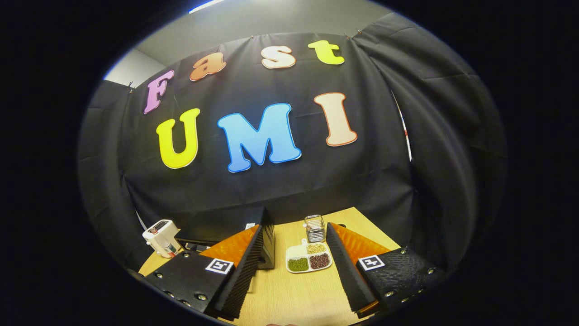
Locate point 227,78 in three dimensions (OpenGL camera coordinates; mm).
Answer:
(-318, 509, -556)

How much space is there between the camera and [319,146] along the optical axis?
64.2cm

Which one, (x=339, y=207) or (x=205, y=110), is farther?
(x=339, y=207)

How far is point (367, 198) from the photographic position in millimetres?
683

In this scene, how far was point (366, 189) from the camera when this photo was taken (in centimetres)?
68.9

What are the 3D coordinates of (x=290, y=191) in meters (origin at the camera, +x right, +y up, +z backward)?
(0.003, -0.136, -0.664)

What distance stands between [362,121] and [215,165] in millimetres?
757

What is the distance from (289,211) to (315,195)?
6.07 inches

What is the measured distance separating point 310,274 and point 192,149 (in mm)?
770

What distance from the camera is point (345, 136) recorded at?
63.8 centimetres

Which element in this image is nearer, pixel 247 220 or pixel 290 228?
pixel 247 220

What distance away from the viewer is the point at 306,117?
618 millimetres

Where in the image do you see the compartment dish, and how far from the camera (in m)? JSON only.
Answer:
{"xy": [308, 261], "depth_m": 0.380}

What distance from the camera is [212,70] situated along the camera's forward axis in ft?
1.771

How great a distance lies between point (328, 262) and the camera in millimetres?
357

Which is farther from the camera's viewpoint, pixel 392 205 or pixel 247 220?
pixel 392 205

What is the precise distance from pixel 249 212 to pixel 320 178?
0.358 metres

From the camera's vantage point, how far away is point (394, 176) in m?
0.638
